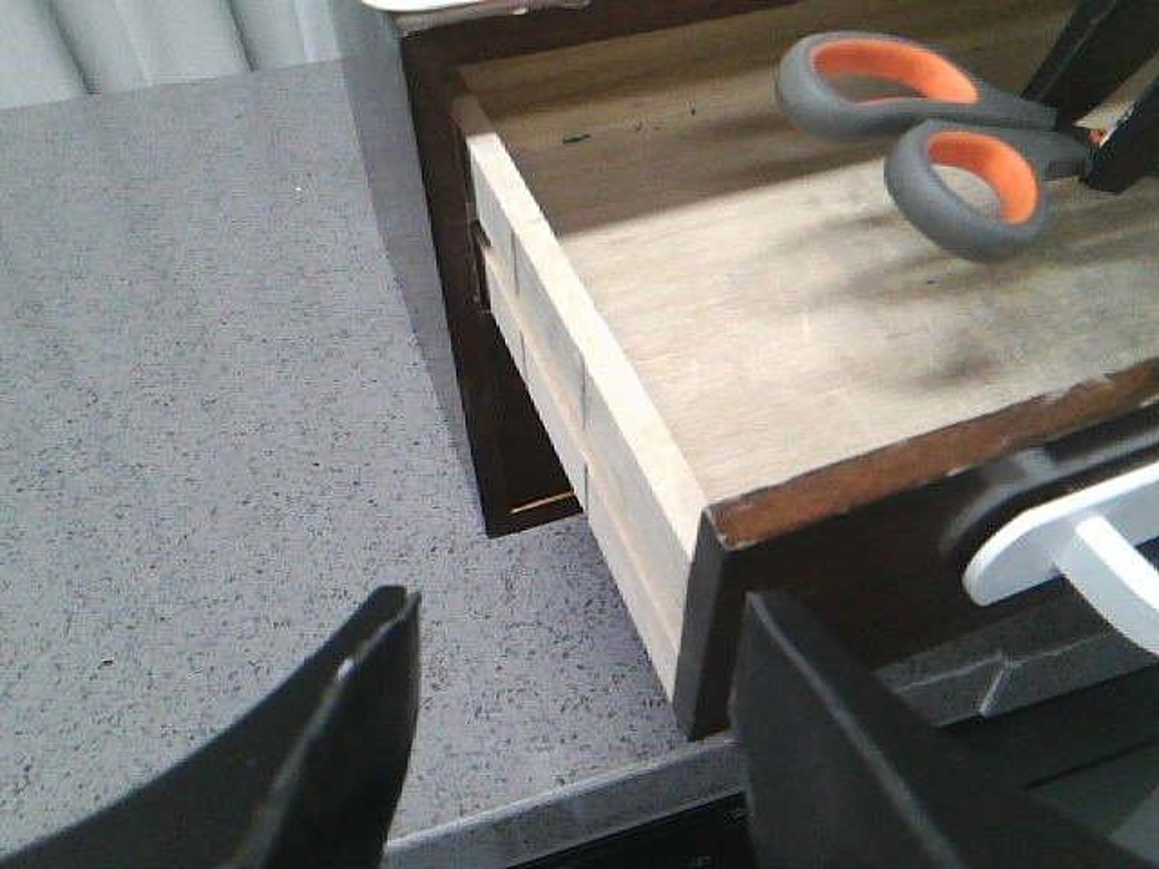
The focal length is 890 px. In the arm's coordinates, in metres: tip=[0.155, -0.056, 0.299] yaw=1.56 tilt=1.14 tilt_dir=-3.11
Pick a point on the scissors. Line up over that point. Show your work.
Scissors: pixel (1020, 143)
Spot straight below the gripper: below the image
Error right in the image: about 0.118 m
Error up in the image: about 0.164 m
Image right, in the arm's axes = (cos(yaw), sin(yaw)) = (cos(1.56), sin(1.56)) = (0.011, 1.000)
Image up, in the arm's axes = (-sin(yaw), cos(yaw)) = (-1.000, 0.011)
Move = error right * image right + error up * image up = 0.118 * (0.011, 1.000) + 0.164 * (-1.000, 0.011) = (-0.163, 0.120) m
Target = tip + move = (0.155, -0.056) + (-0.163, 0.120) = (-0.008, 0.064) m
Distance to move = sqrt((-0.163)^2 + 0.120^2) = 0.202 m
Lined up to begin with (within 0.02 m)? 0.202 >= 0.02, so no
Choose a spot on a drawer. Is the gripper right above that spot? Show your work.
Drawer: pixel (806, 402)
Spot straight below the gripper: below the image
Error right in the image: about 0.062 m
Error up in the image: about 0.123 m
Image right, in the arm's axes = (cos(yaw), sin(yaw)) = (cos(1.56), sin(1.56)) = (0.011, 1.000)
Image up, in the arm's axes = (-sin(yaw), cos(yaw)) = (-1.000, 0.011)
Move = error right * image right + error up * image up = 0.062 * (0.011, 1.000) + 0.123 * (-1.000, 0.011) = (-0.122, 0.063) m
Target = tip + move = (0.155, -0.056) + (-0.122, 0.063) = (0.033, 0.007) m
Distance to move = sqrt((-0.122)^2 + 0.063^2) = 0.137 m
Lined up (within 0.02 m)? 0.137 >= 0.02, so no
